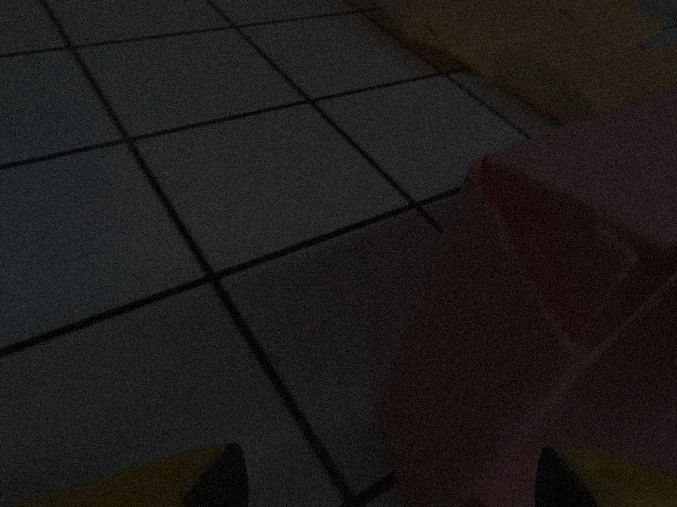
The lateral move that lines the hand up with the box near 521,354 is 23 millimeters to the right.
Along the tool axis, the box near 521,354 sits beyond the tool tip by 11 millimeters.
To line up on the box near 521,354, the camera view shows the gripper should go up.
